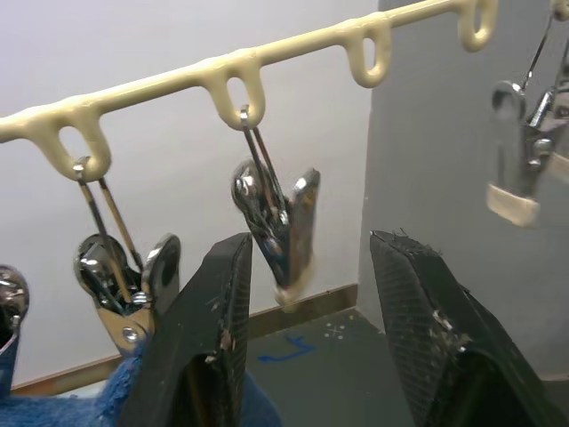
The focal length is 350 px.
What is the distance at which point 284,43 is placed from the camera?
123mm

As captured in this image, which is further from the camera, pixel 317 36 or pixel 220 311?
pixel 317 36

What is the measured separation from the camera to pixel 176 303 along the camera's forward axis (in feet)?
0.23

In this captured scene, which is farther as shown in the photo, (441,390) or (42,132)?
(42,132)

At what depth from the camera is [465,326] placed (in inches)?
2.44

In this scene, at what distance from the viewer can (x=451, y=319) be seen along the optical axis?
0.06 metres

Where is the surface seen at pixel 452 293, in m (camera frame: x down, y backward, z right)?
(0.017, -0.069, 0.035)

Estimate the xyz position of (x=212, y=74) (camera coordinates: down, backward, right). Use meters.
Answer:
(-0.046, -0.118, -0.022)

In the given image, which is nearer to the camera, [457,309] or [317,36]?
[457,309]

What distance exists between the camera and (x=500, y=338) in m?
0.06

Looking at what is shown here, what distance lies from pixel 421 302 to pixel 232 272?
1.57 inches

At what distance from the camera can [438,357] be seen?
6.3 cm

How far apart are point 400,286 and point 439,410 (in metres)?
0.03

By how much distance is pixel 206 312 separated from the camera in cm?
6.7

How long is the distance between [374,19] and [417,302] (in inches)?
4.05

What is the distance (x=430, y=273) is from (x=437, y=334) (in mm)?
14

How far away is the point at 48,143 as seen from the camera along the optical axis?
115 millimetres

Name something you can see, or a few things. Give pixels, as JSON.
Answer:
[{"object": "metal clip", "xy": [276, 221]}]
